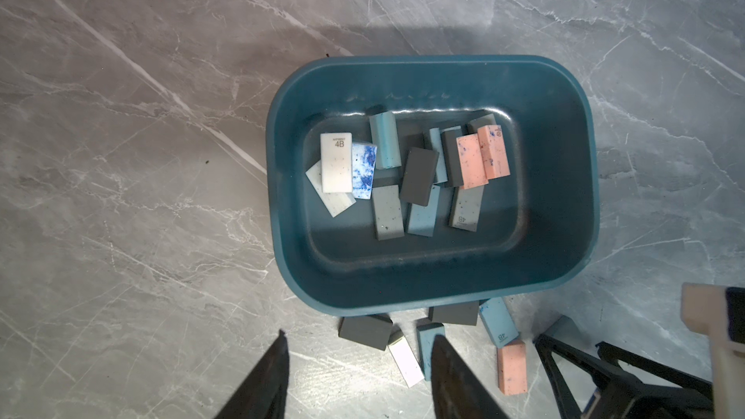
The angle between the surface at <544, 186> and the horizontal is 84°.
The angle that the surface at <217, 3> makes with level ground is 0°.
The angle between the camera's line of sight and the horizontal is 80°.
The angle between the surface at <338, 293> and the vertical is 7°.
